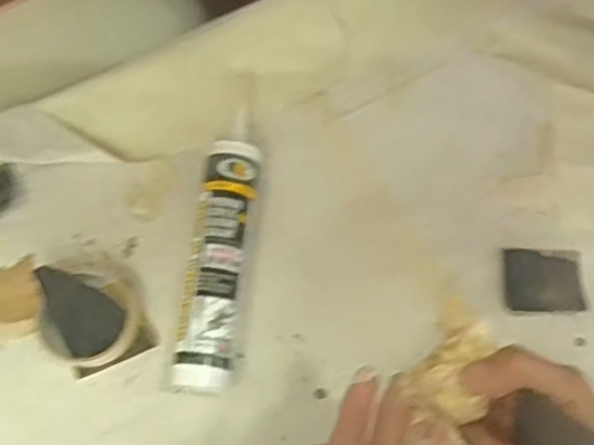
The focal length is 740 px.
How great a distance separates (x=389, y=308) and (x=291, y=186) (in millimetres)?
142

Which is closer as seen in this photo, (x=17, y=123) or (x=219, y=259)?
(x=219, y=259)

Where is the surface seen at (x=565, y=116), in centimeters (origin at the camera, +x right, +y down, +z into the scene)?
(25.0, -9.8, 68.8)

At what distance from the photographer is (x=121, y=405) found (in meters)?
0.616

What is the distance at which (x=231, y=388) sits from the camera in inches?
24.22

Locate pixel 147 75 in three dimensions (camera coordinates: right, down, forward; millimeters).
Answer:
(-142, -140, 699)

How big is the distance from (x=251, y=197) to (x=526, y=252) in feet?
0.800

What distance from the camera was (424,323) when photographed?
639 millimetres

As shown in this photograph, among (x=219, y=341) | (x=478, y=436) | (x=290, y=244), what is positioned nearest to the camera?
(x=478, y=436)

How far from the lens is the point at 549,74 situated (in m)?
0.697

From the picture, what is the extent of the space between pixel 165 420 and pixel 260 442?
0.268 feet

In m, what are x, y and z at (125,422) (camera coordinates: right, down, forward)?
(-0.144, 0.167, 0.613)

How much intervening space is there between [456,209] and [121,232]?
30.5cm

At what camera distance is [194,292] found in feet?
1.974

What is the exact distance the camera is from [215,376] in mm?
588

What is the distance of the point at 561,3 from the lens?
705mm

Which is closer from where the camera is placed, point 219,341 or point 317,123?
point 219,341

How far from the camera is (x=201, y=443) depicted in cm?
60.7

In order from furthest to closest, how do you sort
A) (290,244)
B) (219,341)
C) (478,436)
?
(290,244) → (219,341) → (478,436)

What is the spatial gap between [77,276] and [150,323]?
73 millimetres

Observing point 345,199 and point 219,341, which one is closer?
point 219,341

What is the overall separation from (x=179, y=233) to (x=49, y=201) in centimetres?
12.2

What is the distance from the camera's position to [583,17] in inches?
27.83
